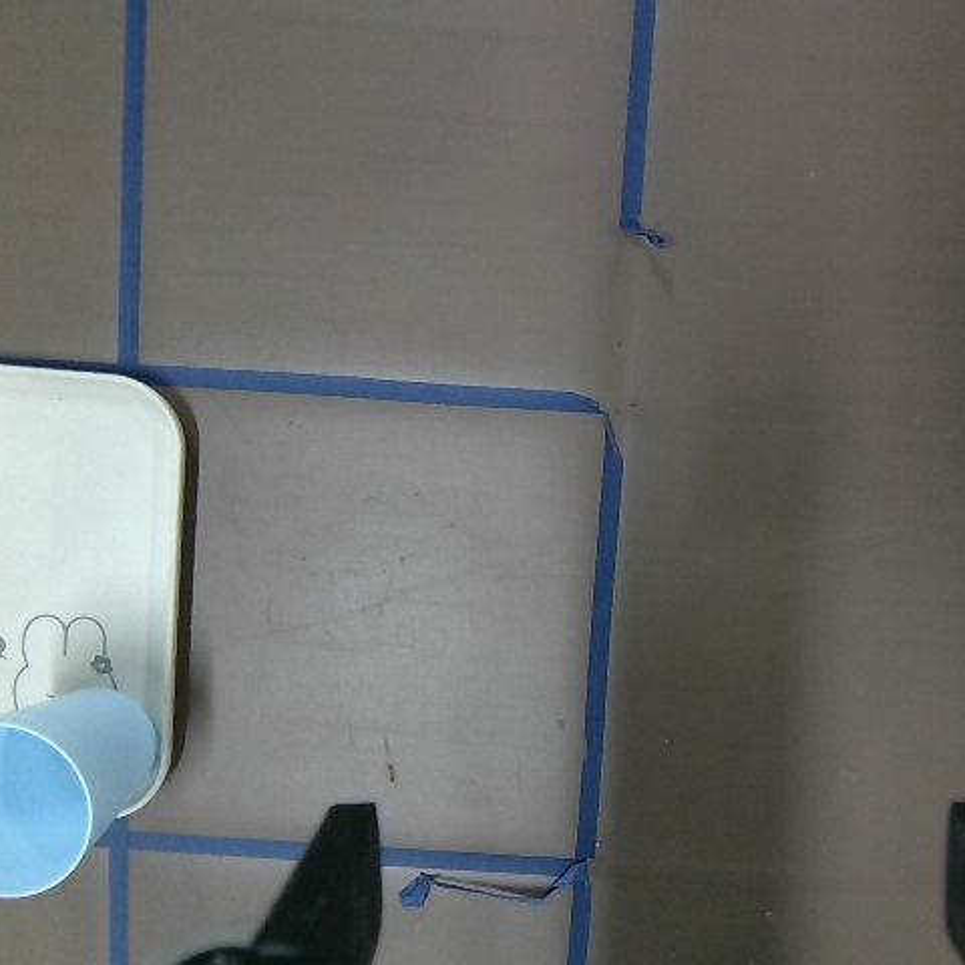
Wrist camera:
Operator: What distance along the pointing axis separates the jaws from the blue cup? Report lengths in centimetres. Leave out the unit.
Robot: 28.8
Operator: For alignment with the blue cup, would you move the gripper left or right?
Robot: left
